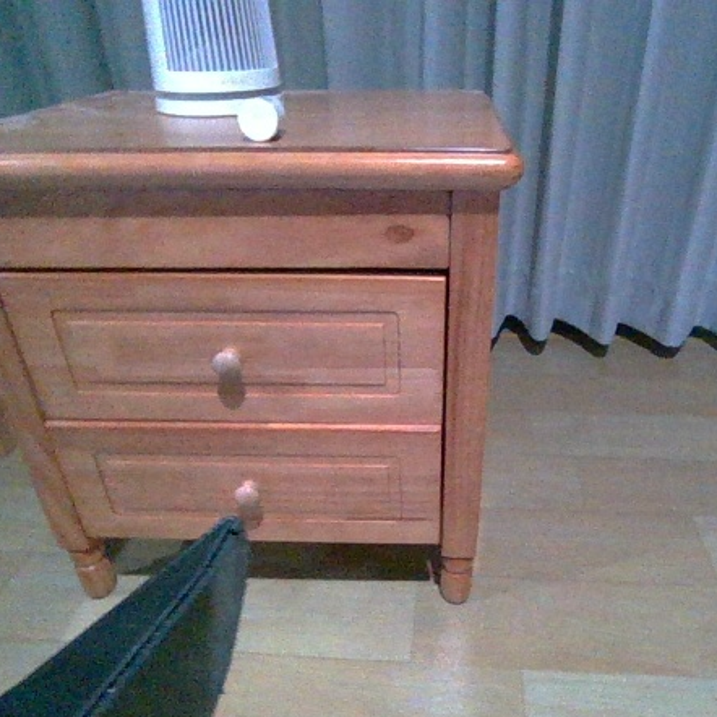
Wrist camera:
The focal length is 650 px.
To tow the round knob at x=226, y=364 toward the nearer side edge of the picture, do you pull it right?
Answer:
no
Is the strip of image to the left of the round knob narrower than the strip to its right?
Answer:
yes
